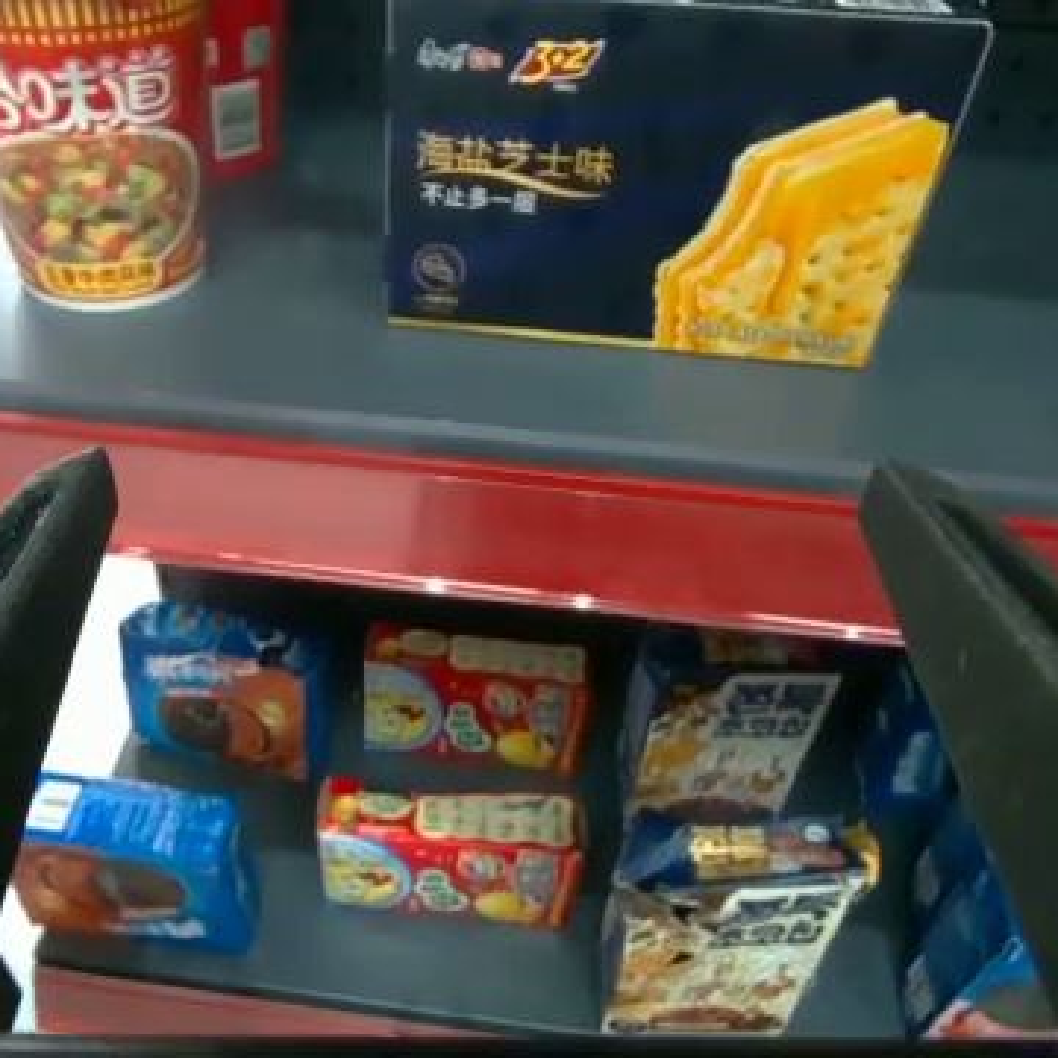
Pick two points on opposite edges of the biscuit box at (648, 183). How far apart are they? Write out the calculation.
Real size ≈ 15.0 cm
Endpoints: (389, 183), (933, 183)
Apparent size = 933 − 389 = 544 px
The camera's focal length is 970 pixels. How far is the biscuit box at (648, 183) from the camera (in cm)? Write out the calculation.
Depth = focal length × real size ÷ apparent size = 970 × 15.0 ÷ 544 = 26.7 cm
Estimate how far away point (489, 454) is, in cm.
26.4
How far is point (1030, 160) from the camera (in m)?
0.43
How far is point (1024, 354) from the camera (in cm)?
30.4
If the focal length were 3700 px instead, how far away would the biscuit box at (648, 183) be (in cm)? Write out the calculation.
Depth = focal length × real size ÷ apparent size = 3700 × 15.0 ÷ 544 = 102.0 cm
